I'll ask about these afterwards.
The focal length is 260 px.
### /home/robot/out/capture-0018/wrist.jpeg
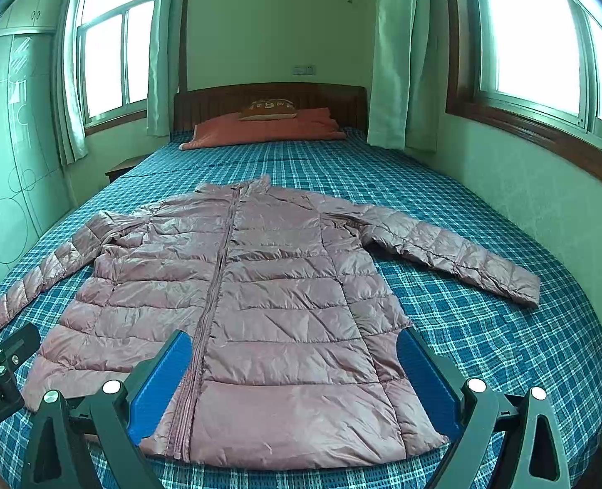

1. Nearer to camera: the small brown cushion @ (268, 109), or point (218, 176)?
The nearer one is point (218, 176).
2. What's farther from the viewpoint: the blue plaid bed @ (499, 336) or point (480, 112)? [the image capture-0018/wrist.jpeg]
point (480, 112)
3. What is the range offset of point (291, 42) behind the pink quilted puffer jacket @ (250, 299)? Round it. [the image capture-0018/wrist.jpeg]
My estimate is 1.24m.
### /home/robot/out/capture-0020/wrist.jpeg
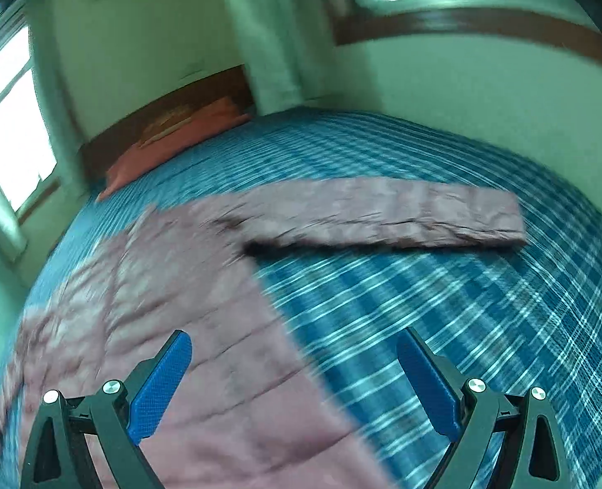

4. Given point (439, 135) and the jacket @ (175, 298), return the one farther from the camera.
Point (439, 135) is the farther one.
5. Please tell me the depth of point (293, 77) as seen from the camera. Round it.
Roughly 0.77m.
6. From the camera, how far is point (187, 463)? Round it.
Looks like 0.13m.
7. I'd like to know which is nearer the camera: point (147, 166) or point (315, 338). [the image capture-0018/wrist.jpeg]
point (315, 338)
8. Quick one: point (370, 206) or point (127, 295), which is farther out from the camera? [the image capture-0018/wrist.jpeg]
Point (370, 206) lies farther out.
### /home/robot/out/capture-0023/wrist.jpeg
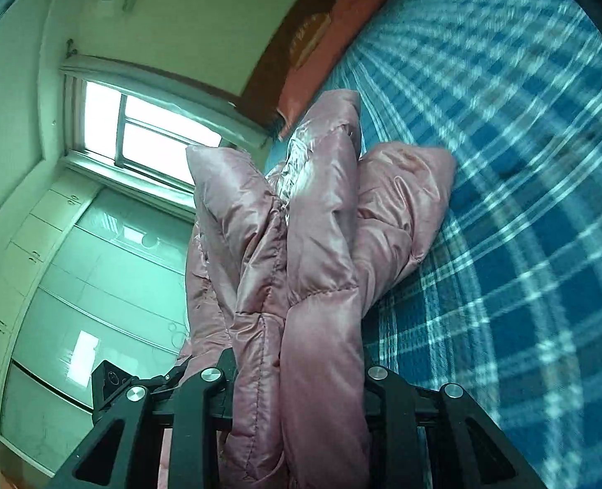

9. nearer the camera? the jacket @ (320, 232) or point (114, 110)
The jacket @ (320, 232) is in front.
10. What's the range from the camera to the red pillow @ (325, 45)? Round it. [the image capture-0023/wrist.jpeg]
0.92m from the camera.
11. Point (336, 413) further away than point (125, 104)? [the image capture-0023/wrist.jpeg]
No
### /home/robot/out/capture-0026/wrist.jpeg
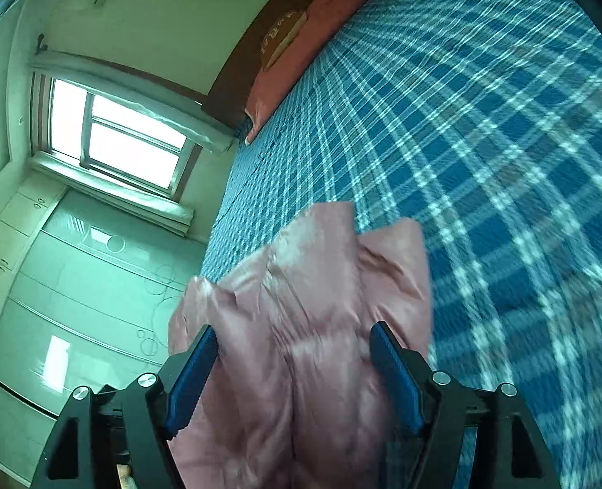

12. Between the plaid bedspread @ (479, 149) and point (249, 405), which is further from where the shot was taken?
The plaid bedspread @ (479, 149) is more distant.
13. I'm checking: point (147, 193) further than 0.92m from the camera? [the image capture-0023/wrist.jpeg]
Yes
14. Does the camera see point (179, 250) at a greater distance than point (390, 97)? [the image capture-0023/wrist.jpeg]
Yes
